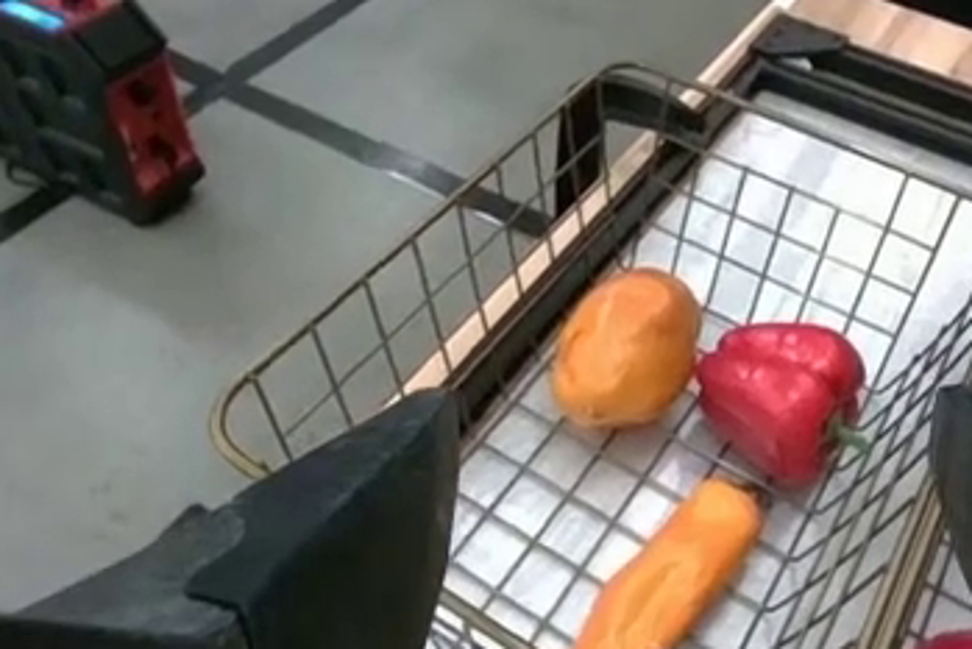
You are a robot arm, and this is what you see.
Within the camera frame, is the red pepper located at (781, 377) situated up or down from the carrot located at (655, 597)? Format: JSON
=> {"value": "up"}
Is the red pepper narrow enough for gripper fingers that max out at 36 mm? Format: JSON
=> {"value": false}
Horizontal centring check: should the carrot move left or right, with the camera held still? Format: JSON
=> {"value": "left"}
